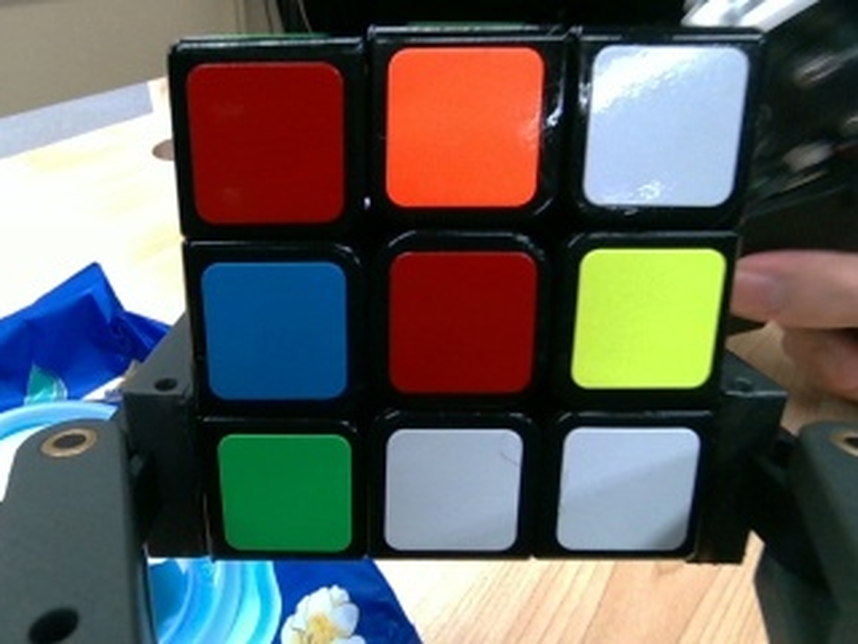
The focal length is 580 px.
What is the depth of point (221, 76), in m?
0.06
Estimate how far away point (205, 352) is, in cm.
7.2
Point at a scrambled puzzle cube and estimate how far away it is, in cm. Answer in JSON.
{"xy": [457, 288], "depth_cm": 6.8}
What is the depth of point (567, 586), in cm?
17.5
